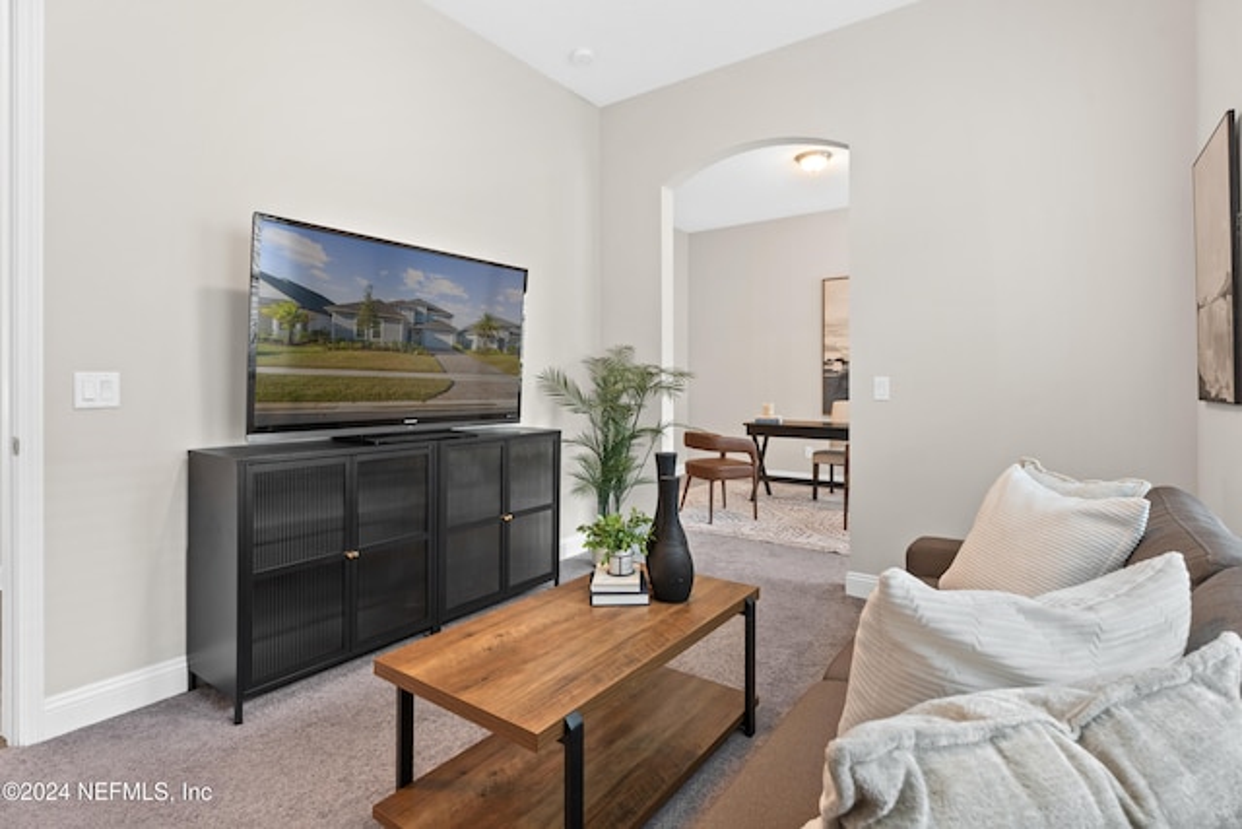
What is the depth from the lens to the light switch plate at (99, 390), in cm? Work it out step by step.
Opposite edges: (73, 390), (120, 390)
Real size across the view ≈ 15.8 cm
Size in pixels = 120 − 73 = 47 px
Focal length ≈ 640 px
Depth = focal length × real size ÷ size in pixels = 640 × 15.8 ÷ 47 = 215.1 cm
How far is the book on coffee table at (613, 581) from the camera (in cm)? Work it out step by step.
Opposite edges: (590, 580), (641, 580)
Real size across the view ≈ 15.7 cm
Size in pixels = 641 − 590 = 51 px
Depth = focal length × real size ÷ size in pixels = 640 × 15.7 ÷ 51 = 197.0 cm
